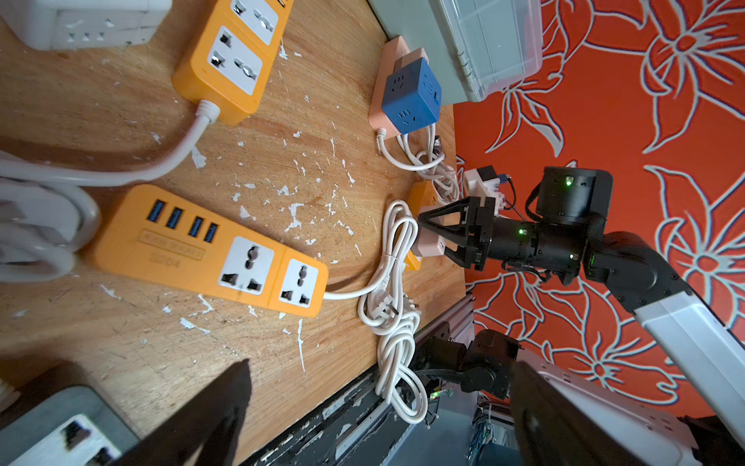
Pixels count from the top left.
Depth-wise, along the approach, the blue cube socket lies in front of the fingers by 29.9 cm.
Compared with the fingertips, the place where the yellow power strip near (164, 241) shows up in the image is higher.
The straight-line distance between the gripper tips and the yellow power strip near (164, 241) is 15.3 cm.
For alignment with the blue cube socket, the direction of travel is right.
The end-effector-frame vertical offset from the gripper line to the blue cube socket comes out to 7.6 cm up.
